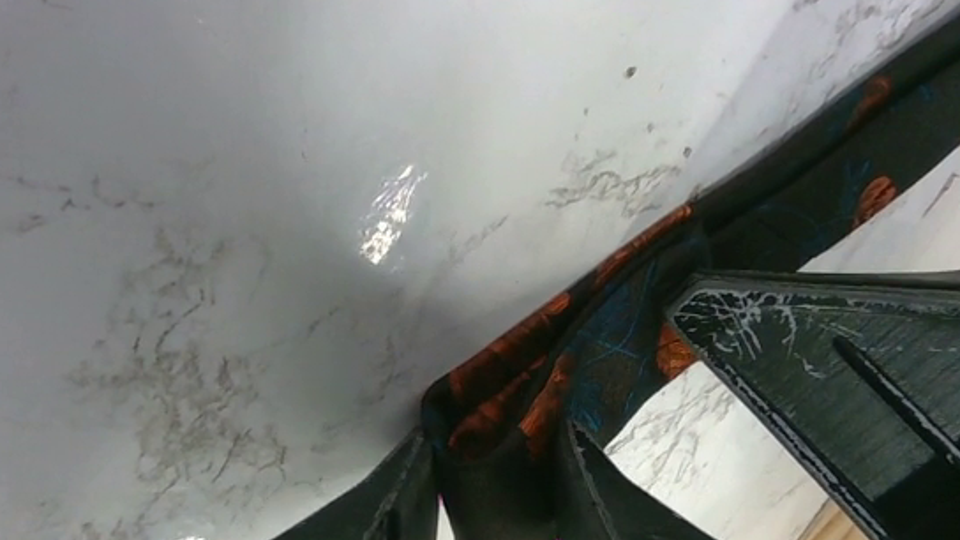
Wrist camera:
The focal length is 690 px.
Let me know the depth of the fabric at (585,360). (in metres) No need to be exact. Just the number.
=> 0.16
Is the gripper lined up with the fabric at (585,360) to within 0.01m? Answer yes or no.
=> No
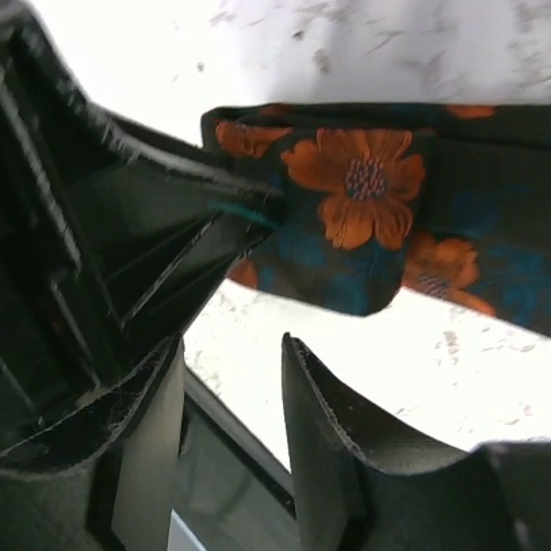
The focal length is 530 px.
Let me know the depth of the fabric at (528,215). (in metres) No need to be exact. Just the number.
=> 0.17
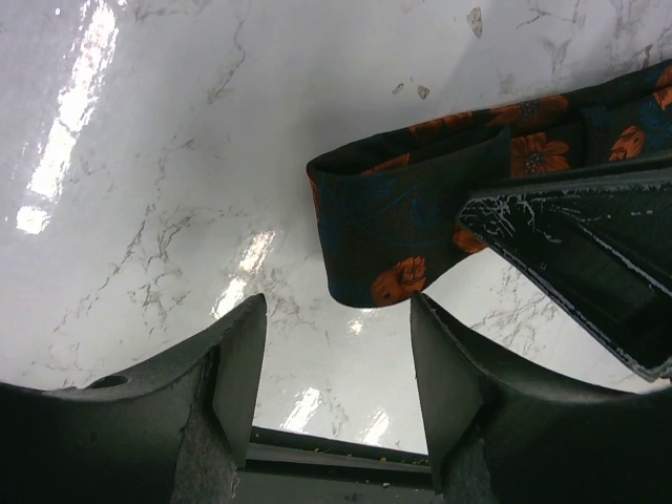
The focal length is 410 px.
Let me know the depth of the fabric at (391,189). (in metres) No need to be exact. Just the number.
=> 0.14
